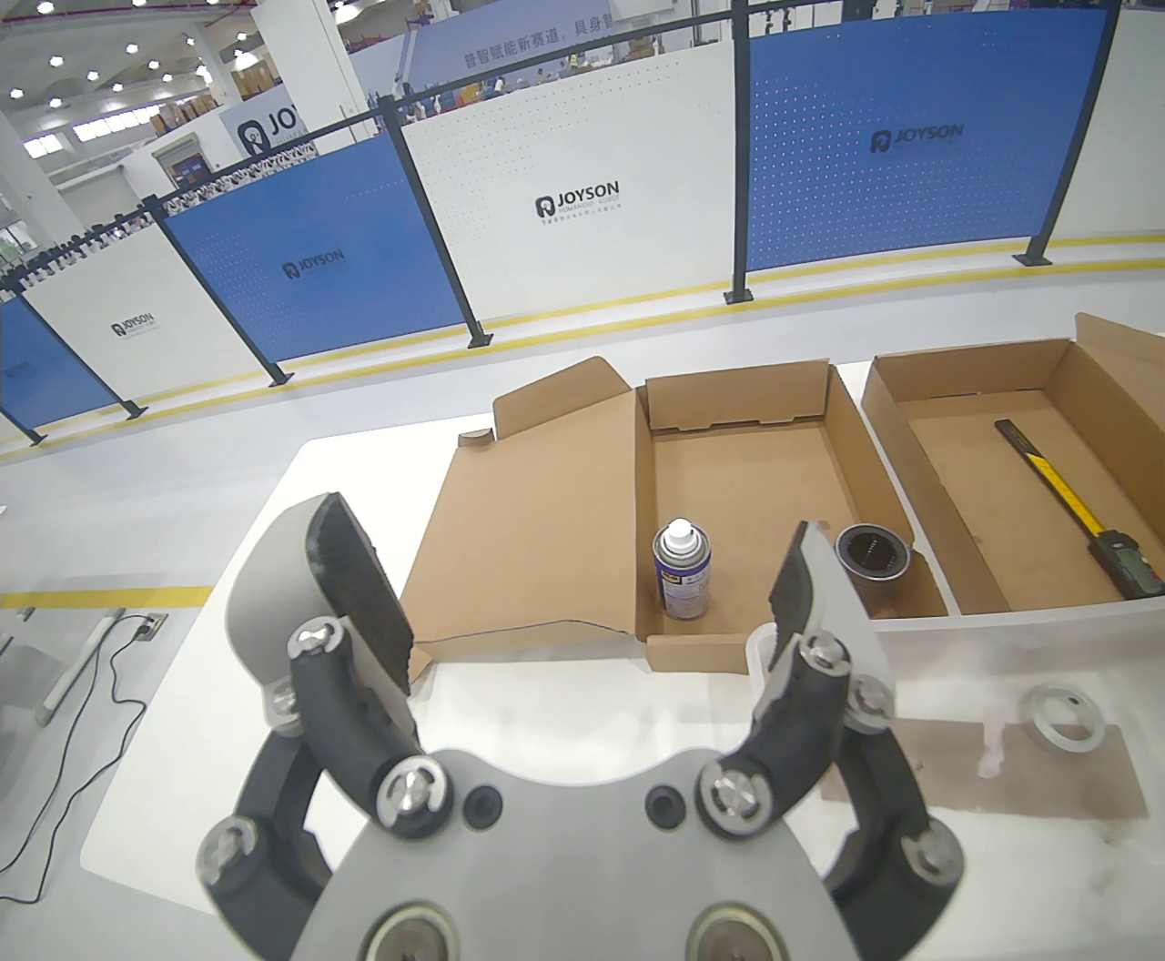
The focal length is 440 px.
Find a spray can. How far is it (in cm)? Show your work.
Location: (681, 549)
Edge pixels: (656, 572), (709, 564)
Span in pixels = sqrt((709 - 656)**2 + (572 - 564)**2) = 54 px
Physical span ~ 4.0 cm
Depth = focal length * physical span / span in pixels = 440 * 4.0 / 54 = 32.6 cm
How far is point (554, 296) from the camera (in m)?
2.414
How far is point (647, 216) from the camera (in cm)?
206.6
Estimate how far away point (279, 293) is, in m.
2.456
